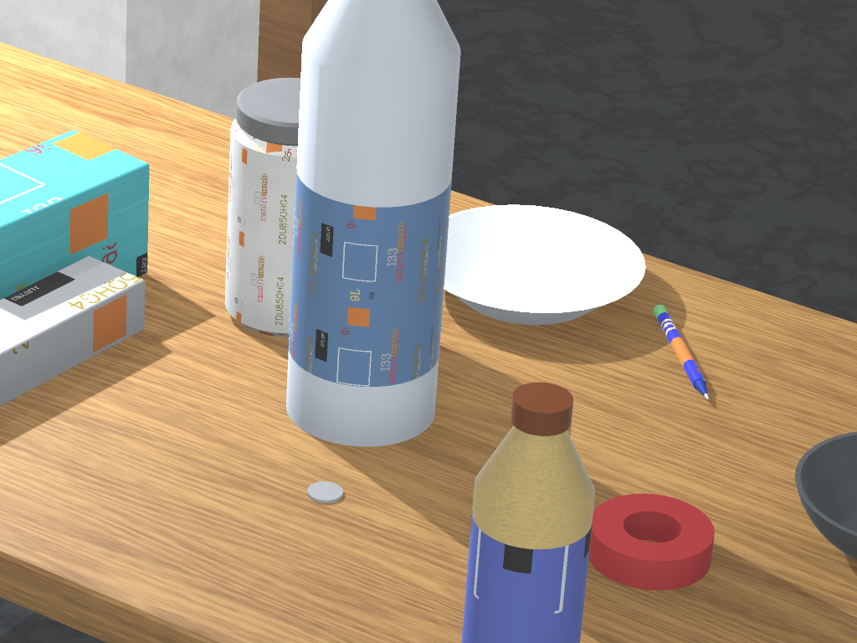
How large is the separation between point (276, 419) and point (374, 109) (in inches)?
8.70

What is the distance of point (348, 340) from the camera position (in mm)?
1770

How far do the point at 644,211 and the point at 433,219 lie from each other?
2162mm

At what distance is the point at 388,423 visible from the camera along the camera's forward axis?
5.902 ft

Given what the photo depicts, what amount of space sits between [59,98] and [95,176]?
292mm

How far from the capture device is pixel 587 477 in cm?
154.3

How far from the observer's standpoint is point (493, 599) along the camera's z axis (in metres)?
1.552

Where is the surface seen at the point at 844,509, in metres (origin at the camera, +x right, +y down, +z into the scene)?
(0.235, 0.106, 1.761)

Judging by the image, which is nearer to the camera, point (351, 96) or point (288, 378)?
point (351, 96)

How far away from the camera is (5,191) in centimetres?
188.8

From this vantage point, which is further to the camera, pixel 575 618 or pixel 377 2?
pixel 377 2

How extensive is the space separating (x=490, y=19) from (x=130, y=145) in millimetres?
2303

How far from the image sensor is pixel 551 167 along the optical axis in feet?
13.093

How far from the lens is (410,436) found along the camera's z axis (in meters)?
1.813

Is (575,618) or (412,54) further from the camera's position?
(412,54)

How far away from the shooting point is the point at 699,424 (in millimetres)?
1848

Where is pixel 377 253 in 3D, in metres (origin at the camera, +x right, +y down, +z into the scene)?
(-0.029, -0.038, 1.742)
